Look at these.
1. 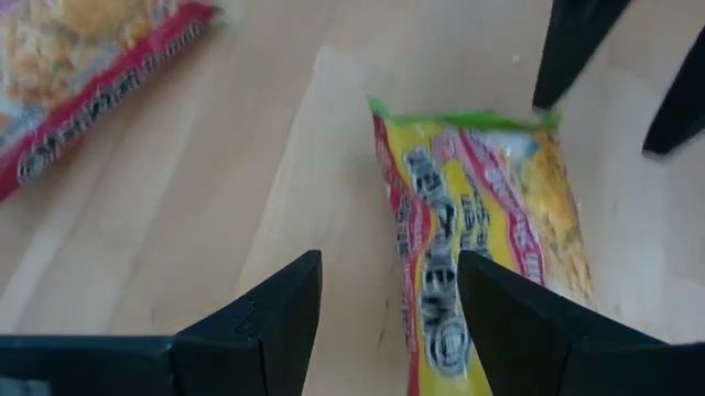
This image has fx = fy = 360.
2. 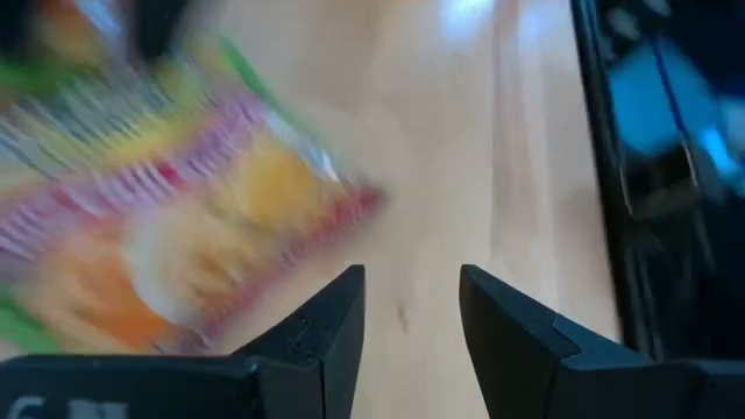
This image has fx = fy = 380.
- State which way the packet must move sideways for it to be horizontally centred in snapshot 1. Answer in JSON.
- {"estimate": "left"}
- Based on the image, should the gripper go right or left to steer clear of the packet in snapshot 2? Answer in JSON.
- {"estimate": "right"}
